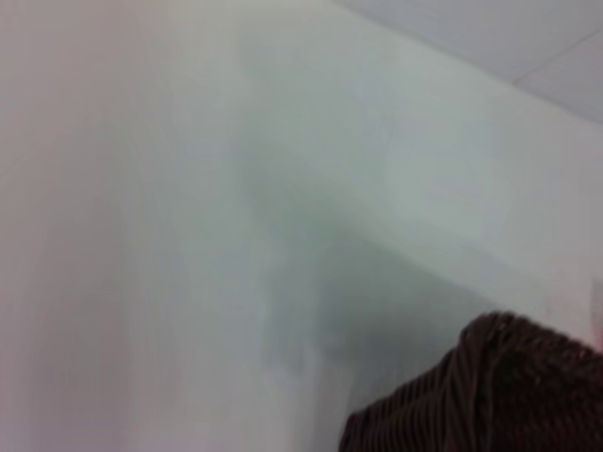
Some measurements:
Work out how far the spot at pixel (443, 292) is from the spot at pixel (229, 154). (in millimeters) Roughly is fine.

The 3D distance between the spot at pixel (443, 292) and the spot at pixel (229, 154) comes to 154 mm.

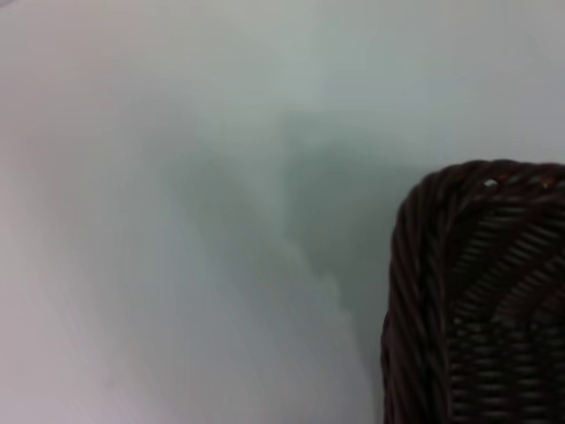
Work out how far the spot at pixel (116, 326) is from the spot at pixel (392, 135). (in millimeters) Roughly is fine.

The 3D distance between the spot at pixel (116, 326) and the spot at pixel (392, 135) comes to 177 mm.

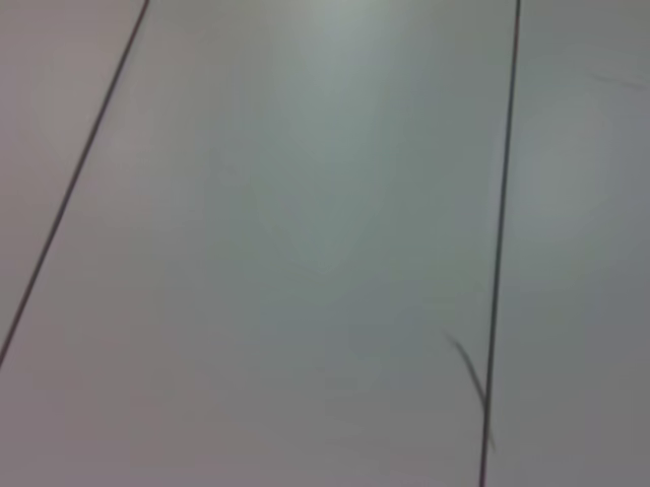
Work out how far the spot at pixel (104, 419) is from the spot at pixel (139, 407). (in millimeters) Roughly is fine.

The 3D distance between the spot at pixel (104, 419) and the spot at pixel (139, 407) comes to 27 mm.

